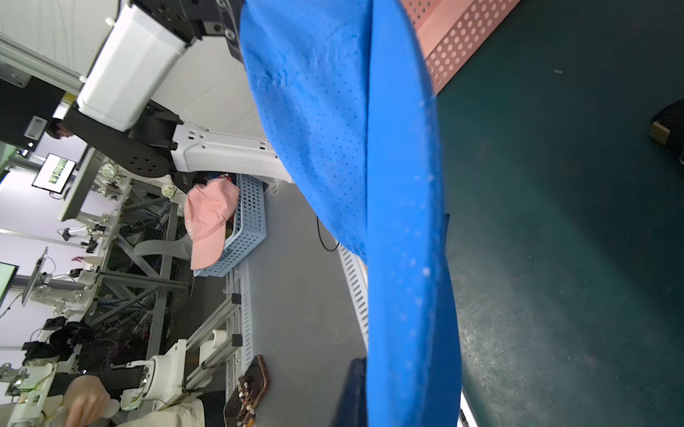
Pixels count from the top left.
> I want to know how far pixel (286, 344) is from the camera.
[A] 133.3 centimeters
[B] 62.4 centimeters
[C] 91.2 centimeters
B
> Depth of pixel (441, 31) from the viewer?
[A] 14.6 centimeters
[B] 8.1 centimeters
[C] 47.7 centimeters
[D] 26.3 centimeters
C
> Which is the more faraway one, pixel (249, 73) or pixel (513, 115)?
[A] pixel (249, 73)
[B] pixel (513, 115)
B
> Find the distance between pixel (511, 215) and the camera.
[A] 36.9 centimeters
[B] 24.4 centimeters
A
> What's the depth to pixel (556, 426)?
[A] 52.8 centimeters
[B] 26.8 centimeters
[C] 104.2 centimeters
B
